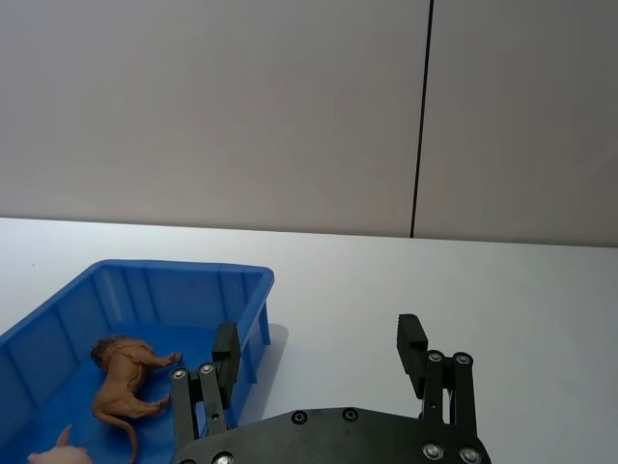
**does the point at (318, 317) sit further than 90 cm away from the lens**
no

